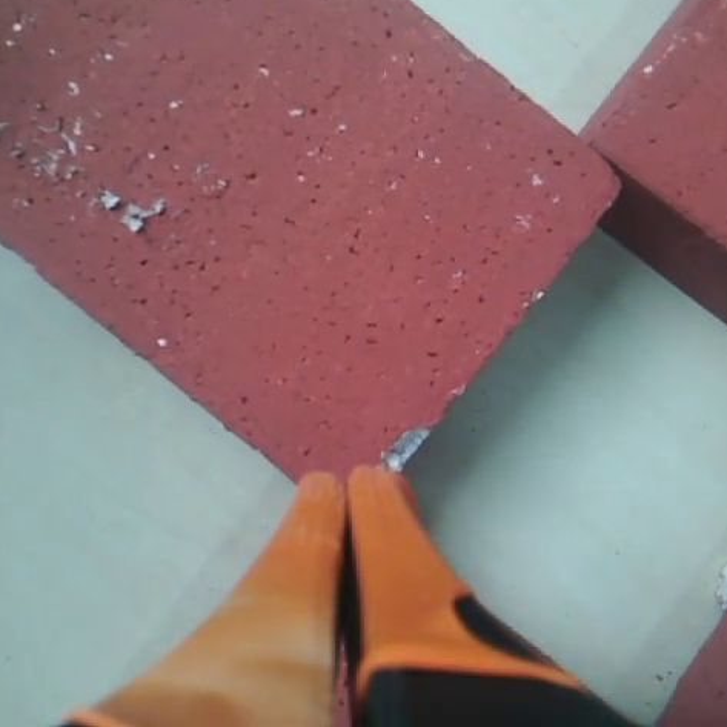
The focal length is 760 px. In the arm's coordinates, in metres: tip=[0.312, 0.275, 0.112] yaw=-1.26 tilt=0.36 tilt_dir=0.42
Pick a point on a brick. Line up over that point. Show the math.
Brick: pixel (723, 128)
Where the gripper would land: (360, 446)
Gap right in the image ≈ 0.096 m
Gap up in the image ≈ 0.087 m
Image right, in the arm's axes = (cos(yaw), sin(yaw)) = (cos(-1.26), sin(-1.26)) = (0.306, -0.952)
Image up, in the arm's axes = (-sin(yaw), cos(yaw)) = (0.952, 0.306)
Move = gap right × image right + gap up × image up = 0.096 × (0.306, -0.952) + 0.087 × (0.952, 0.306) = (0.112, -0.065) m
Target = tip + move = (0.312, 0.275) + (0.112, -0.065) = (0.424, 0.210) m
Length of the move = √(0.112² + (-0.065)²) = 0.129 m
Already lined up (within 0.02 m)? 0.129 ≥ 0.02, so no
